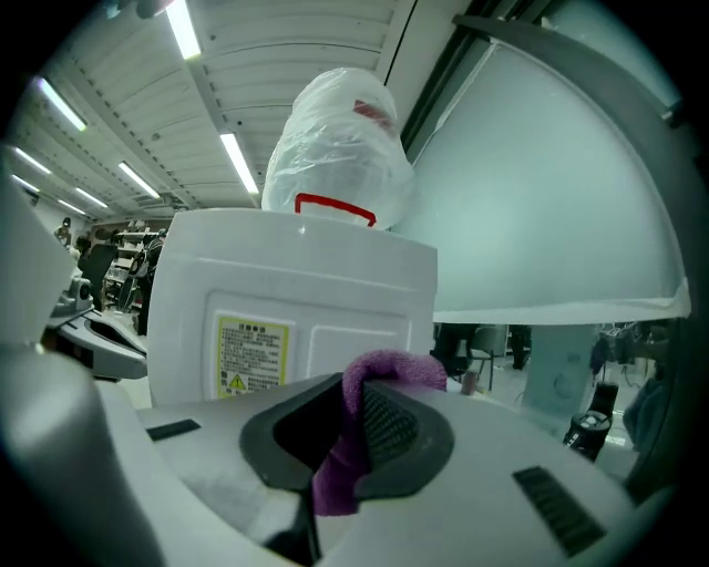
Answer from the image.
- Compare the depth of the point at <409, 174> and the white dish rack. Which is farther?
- I can't tell, because I don't see any white dish rack.
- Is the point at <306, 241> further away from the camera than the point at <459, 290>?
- No
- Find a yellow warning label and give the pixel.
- <249, 352>
